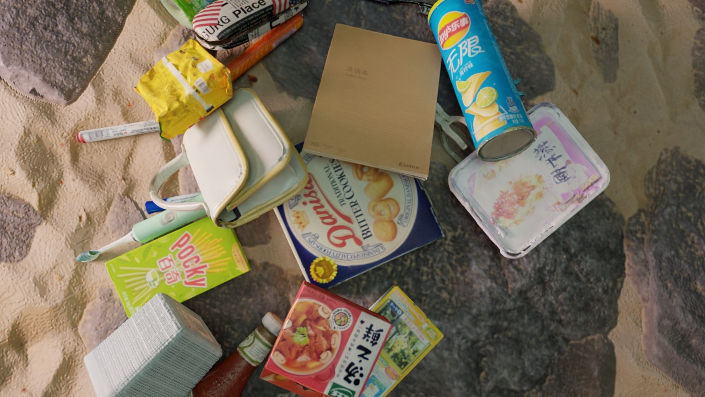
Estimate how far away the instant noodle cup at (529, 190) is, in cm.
64.6
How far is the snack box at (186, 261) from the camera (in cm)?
62.9
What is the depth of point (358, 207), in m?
0.616
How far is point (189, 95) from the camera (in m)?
0.594
